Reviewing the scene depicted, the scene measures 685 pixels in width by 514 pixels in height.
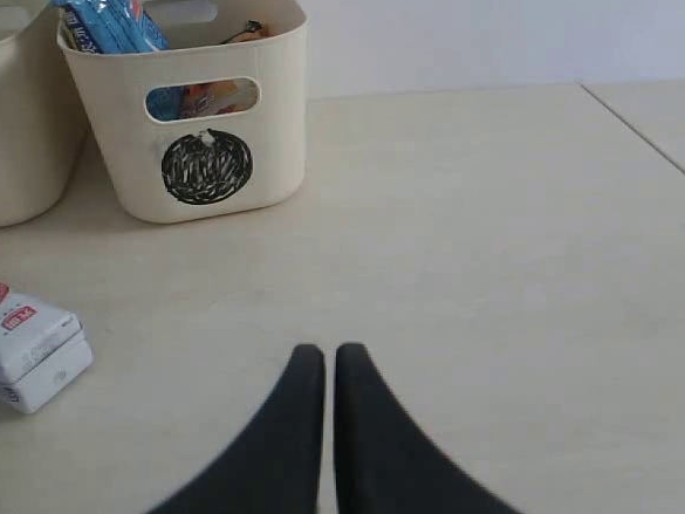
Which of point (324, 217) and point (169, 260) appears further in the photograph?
point (324, 217)

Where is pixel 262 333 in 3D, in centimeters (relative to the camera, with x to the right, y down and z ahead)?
(-5.1, 4.9, 37.2)

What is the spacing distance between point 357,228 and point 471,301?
11.3 centimetres

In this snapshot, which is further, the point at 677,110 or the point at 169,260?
the point at 677,110

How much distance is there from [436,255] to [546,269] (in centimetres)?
7.8

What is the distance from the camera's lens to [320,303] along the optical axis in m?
0.393

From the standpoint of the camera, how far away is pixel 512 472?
297 millimetres

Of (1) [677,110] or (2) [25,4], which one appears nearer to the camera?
(2) [25,4]

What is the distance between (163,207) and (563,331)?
0.302 metres

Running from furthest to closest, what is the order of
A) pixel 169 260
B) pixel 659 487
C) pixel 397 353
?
pixel 169 260
pixel 397 353
pixel 659 487

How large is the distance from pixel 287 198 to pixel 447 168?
0.502ft

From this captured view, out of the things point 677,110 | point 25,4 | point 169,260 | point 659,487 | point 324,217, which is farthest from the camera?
point 677,110

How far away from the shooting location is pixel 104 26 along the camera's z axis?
0.410 metres

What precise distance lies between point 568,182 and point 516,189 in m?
0.048

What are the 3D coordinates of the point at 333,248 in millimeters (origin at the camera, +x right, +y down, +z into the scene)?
(-7, -6, 440)

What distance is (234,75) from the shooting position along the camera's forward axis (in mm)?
392

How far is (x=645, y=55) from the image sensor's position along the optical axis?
0.661 metres

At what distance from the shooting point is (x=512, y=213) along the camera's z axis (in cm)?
47.2

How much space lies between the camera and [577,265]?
421 millimetres

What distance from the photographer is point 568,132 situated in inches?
22.91

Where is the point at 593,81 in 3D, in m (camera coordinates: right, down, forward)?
(0.294, -0.207, 0.676)

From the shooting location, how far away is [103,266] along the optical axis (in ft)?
1.401

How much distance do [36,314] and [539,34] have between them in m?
0.568
